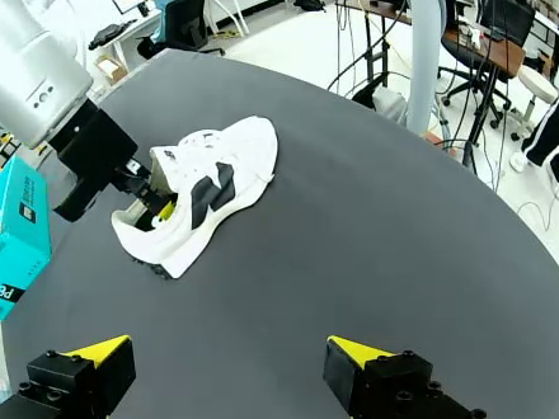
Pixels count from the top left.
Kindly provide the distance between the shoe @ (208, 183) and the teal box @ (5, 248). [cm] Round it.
around 47 cm
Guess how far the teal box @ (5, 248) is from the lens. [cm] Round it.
around 33 cm
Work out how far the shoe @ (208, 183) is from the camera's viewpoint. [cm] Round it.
around 34 cm
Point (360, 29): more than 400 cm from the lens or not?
nope
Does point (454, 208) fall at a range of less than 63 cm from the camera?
yep
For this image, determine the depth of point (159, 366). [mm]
around 282 mm
